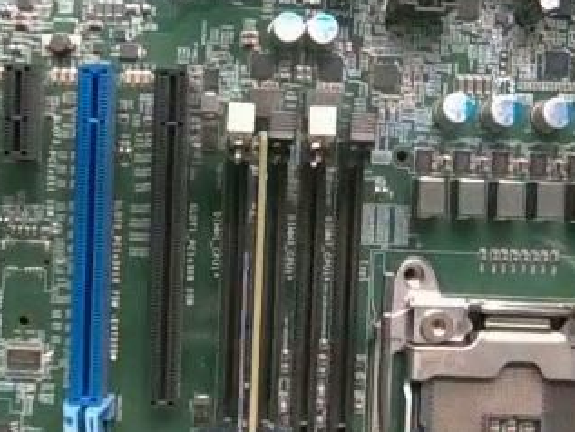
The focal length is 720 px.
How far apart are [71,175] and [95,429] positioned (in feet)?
0.224

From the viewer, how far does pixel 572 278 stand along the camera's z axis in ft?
0.676

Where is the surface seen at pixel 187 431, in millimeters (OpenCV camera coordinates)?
(-28, 60, 197)

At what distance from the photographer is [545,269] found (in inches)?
8.08

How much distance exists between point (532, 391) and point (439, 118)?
7.8cm

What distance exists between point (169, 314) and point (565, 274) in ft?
0.355

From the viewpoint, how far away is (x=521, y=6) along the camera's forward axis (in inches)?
7.92

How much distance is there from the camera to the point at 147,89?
7.61 inches

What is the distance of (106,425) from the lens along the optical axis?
0.195 metres

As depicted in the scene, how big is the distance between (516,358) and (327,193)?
66mm

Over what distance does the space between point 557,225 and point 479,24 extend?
59 millimetres

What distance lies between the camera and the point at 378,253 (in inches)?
7.90

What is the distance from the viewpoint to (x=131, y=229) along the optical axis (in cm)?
19.4

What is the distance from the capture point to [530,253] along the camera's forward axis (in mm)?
205

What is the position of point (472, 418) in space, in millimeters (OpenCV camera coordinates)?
(49, 55, 202)

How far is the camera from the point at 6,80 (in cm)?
18.1

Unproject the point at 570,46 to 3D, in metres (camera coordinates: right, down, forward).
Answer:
(0.076, -0.046, 0.204)

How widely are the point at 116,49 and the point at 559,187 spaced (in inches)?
4.90
